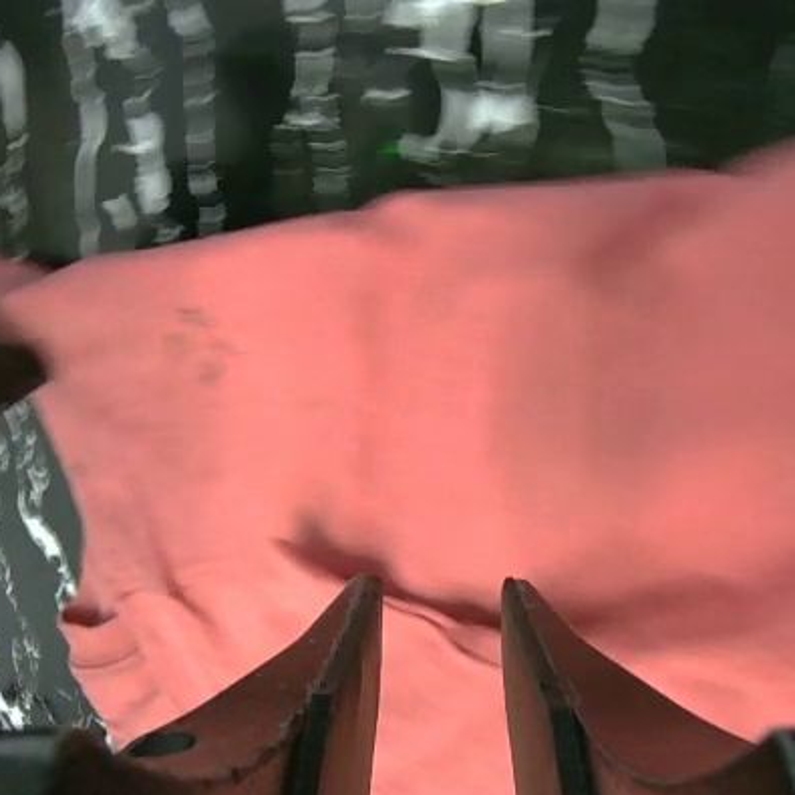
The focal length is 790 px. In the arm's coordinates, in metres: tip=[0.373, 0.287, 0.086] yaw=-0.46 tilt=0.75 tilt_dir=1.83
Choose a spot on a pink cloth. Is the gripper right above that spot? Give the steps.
Pink cloth: at (759, 407)
Where the gripper would land: (579, 494)
Error right in the image ≈ 0.041 m
Error up in the image ≈ 0.027 m
Image right, in the arm's axes = (cos(yaw), sin(yaw)) = (cos(-0.46), sin(-0.46)) = (0.896, -0.444)
Image up, in the arm's axes = (-sin(yaw), cos(yaw)) = (0.444, 0.896)
Move = error right × image right + error up × image up = 0.041 × (0.896, -0.444) + 0.027 × (0.444, 0.896) = (0.049, 0.006) m
Goal = tip + move = (0.373, 0.287) + (0.049, 0.006) = (0.422, 0.293) m
Distance to move = √(0.049² + 0.006²) = 0.049 m
Lined up (within 0.02 m)? 0.049 ≥ 0.02, so no
